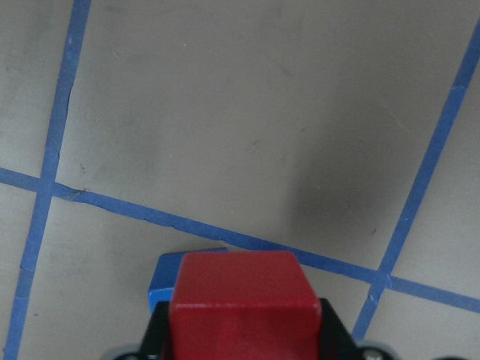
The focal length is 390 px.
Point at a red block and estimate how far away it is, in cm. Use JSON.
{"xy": [246, 312], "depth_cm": 12.8}
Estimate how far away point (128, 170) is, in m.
0.256
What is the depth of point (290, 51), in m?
0.240
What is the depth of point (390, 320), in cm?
28.1
